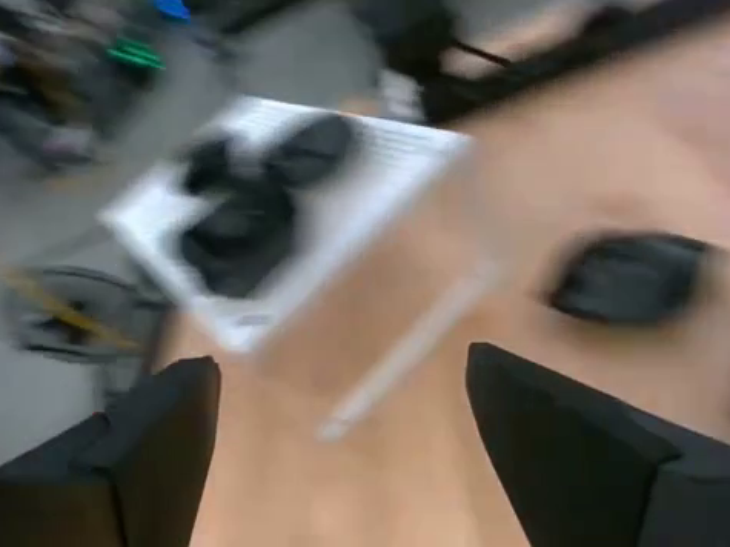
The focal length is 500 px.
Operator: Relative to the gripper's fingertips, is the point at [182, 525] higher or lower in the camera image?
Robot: lower
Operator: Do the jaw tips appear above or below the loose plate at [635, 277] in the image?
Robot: below
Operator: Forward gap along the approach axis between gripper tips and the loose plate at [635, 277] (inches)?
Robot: about 9in
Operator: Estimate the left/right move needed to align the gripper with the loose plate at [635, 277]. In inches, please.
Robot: right by 9in
